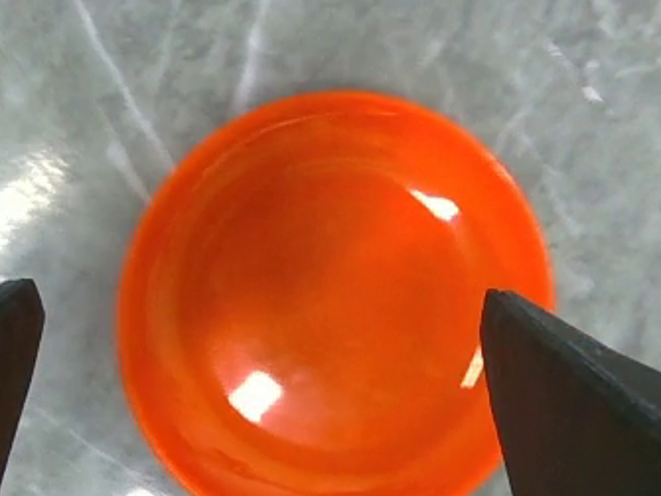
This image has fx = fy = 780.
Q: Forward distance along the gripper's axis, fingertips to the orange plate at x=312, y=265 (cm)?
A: Roughly 7 cm
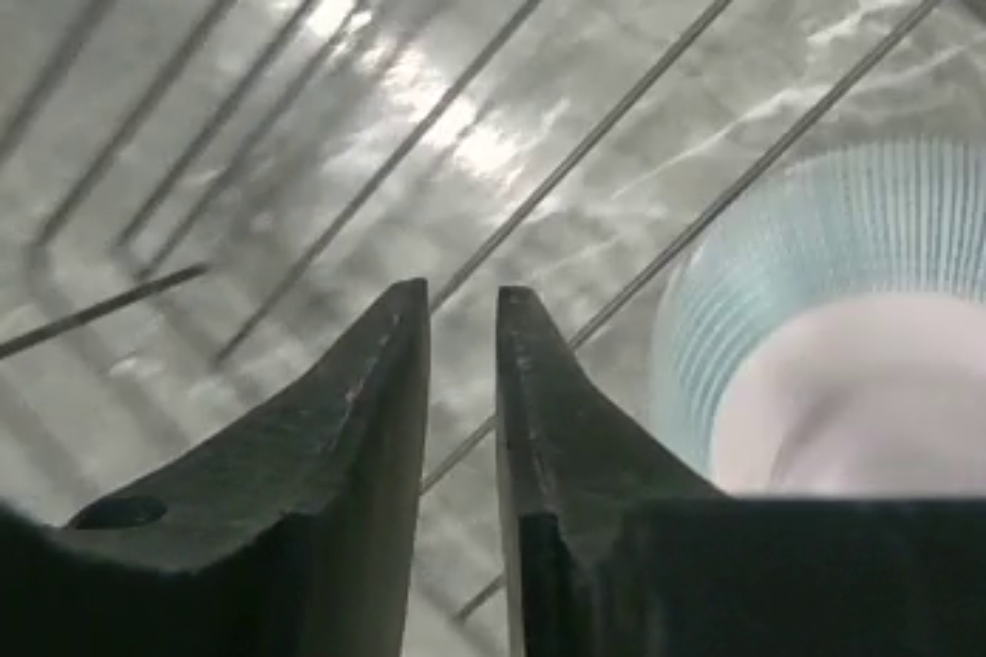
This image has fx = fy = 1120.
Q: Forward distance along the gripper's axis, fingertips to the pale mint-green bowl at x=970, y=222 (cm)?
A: Roughly 4 cm
